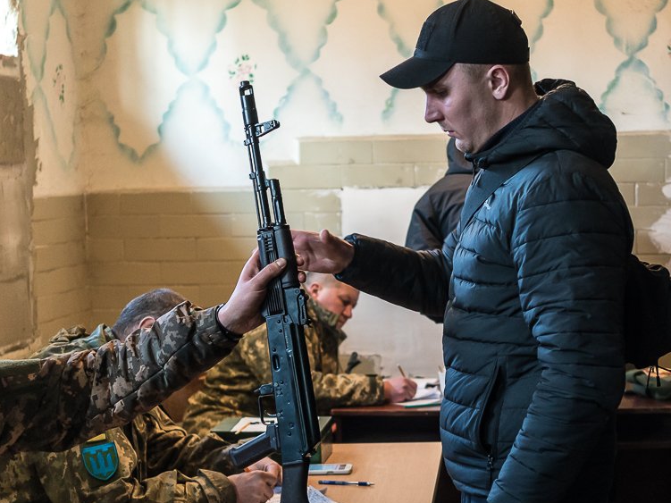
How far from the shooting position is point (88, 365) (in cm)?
229

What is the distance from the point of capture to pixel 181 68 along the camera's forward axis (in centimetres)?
499

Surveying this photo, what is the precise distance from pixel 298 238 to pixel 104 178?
9.31 feet

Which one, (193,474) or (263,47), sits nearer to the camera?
(193,474)

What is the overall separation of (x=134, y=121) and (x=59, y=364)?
9.53 feet

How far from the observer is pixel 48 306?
183 inches

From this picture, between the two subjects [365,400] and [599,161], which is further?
[365,400]

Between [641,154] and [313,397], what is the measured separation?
275cm

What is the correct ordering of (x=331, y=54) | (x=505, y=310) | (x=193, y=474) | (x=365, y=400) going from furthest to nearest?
(x=331, y=54) > (x=365, y=400) > (x=193, y=474) > (x=505, y=310)

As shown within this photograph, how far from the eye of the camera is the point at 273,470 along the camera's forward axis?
2.85m

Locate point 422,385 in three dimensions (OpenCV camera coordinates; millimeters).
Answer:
(320, 496, 4215)

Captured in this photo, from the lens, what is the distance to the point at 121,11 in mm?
5023

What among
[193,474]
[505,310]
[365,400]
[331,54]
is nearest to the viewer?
[505,310]

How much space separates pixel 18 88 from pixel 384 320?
170cm

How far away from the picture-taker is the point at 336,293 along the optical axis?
417cm

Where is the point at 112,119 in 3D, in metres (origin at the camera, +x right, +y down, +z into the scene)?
(-0.95, -0.56, 5.07)

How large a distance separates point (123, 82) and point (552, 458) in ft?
11.3

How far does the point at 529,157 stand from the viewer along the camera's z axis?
2.19 metres

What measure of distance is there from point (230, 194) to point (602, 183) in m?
3.01

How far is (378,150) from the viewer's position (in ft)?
15.9

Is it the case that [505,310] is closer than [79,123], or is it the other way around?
[505,310]

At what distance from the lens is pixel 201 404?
13.0 ft

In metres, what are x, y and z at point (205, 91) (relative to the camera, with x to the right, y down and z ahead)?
(-0.55, -0.68, 4.97)
